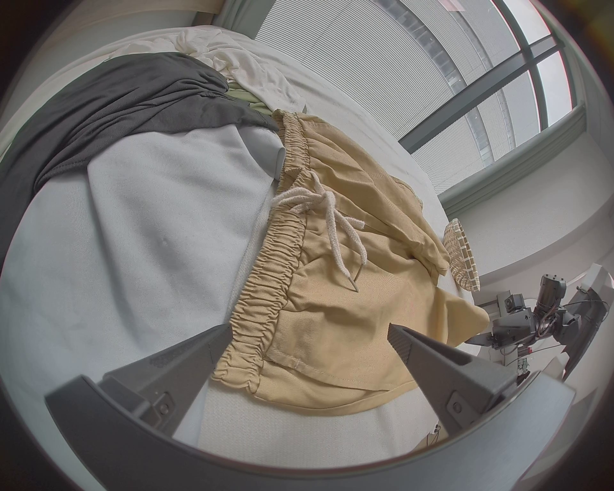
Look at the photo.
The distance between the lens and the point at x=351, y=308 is 0.134 m.
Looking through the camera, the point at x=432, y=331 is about 0.234 m away.
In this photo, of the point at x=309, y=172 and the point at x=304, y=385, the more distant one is the point at x=309, y=172.
